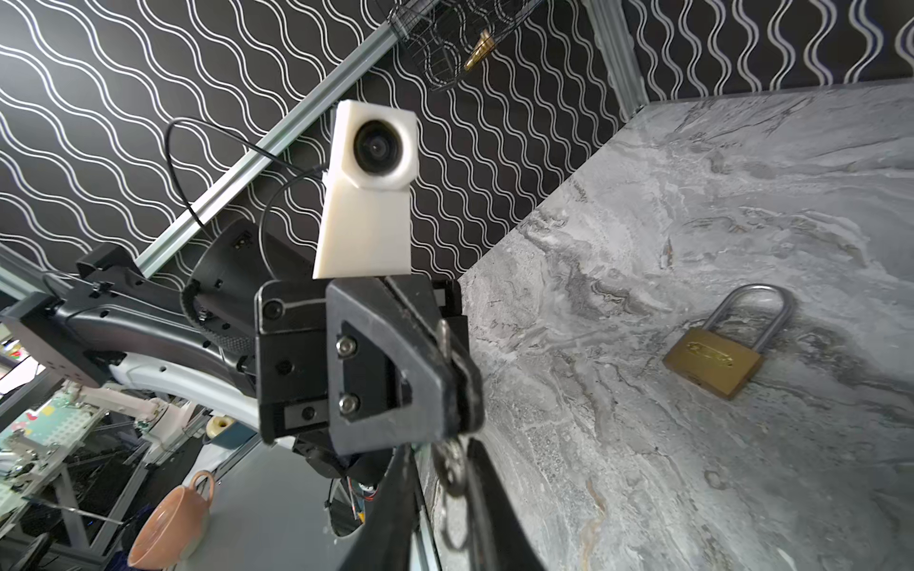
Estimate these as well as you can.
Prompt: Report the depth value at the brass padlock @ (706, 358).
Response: 0.289 metres from the camera.

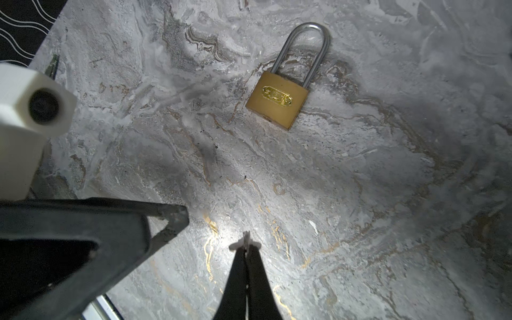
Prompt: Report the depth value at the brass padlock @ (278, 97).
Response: 0.196 metres from the camera.

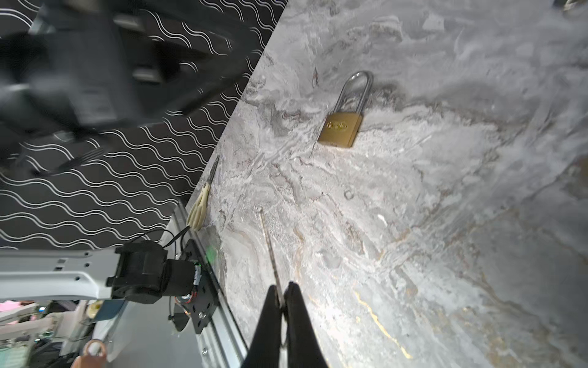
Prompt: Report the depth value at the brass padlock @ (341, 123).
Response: 0.293 metres from the camera.

